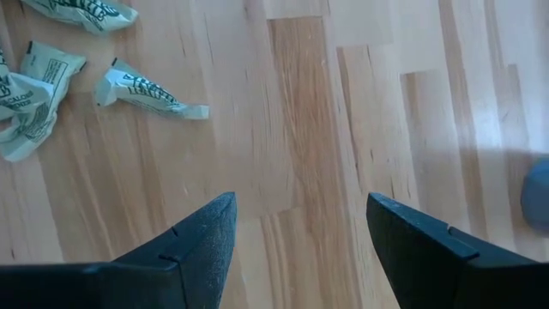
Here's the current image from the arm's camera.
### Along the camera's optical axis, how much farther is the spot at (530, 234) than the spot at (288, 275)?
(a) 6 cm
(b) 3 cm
(a) 6 cm

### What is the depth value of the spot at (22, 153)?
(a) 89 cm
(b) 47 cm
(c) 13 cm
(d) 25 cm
(c) 13 cm

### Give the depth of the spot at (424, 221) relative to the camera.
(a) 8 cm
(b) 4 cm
(a) 8 cm

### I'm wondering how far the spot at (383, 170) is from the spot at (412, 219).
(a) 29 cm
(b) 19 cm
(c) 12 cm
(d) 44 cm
(c) 12 cm

